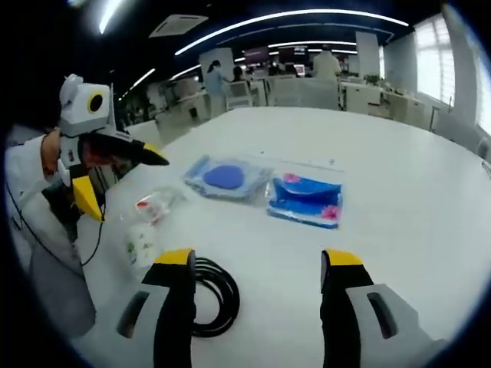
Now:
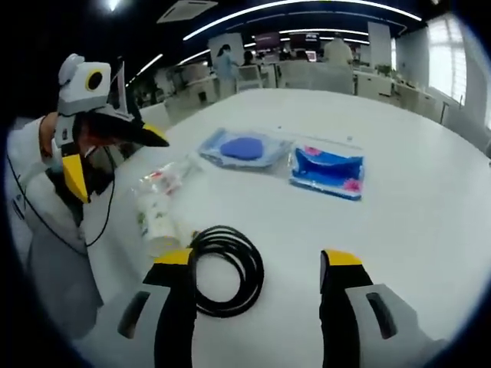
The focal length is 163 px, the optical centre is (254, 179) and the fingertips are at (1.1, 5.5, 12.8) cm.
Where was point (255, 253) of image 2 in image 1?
[232, 281]
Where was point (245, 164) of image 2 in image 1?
[225, 194]
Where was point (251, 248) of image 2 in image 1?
[228, 277]
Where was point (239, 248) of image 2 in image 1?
[217, 276]
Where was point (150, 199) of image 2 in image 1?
[138, 230]
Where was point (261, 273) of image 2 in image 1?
[236, 300]
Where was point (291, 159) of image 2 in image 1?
[268, 190]
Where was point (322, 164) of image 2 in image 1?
[300, 193]
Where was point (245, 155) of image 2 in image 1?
[226, 184]
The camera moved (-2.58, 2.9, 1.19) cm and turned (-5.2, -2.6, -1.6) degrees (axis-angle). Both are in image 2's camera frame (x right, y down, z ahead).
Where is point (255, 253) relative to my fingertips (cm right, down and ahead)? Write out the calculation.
Same point in image 1: (232, 281)
Lens distortion: too large to triangulate
Depth by eye ≈ 17.8 cm
Right of the camera ≈ 0.2 cm
Down from the camera ≈ 8.8 cm
Offset = (right, down, depth) - fingertips = (0.2, 8.8, 17.8) - (1.1, 5.5, 12.8) = (-0.9, 3.3, 5.0) cm
If I closed now, would that point be between the fingertips? no
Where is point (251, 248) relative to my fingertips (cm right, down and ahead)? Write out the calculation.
Same point in image 1: (228, 277)
Lens distortion: too large to triangulate
Depth by eye ≈ 18.6 cm
Right of the camera ≈ -0.4 cm
Down from the camera ≈ 8.4 cm
Offset = (right, down, depth) - fingertips = (-0.4, 8.4, 18.6) - (1.1, 5.5, 12.8) = (-1.5, 2.9, 5.8) cm
If I closed now, would that point be between the fingertips? no
